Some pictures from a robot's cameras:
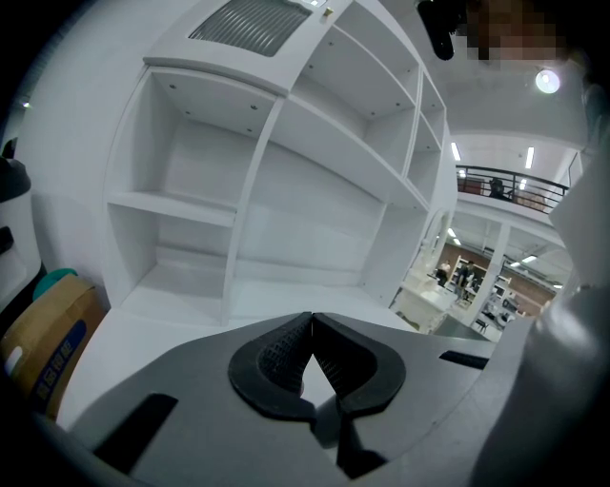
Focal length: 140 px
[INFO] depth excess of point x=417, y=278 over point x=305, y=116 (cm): 85
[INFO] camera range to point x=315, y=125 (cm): 26
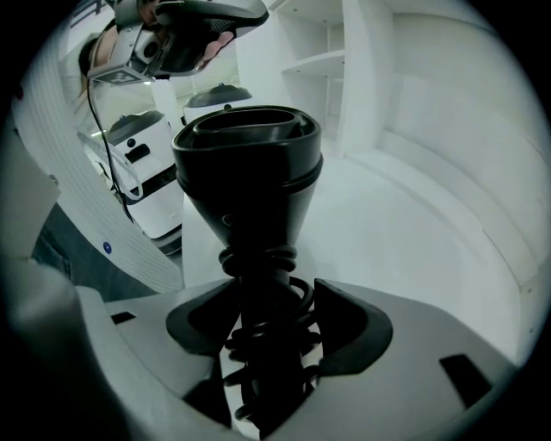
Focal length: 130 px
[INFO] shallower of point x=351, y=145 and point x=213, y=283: point x=213, y=283
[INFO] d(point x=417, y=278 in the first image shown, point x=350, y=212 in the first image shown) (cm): 100
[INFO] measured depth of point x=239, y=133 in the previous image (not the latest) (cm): 35
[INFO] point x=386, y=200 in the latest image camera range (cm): 20
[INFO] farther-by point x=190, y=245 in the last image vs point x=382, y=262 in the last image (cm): 3
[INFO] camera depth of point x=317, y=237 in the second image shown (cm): 17
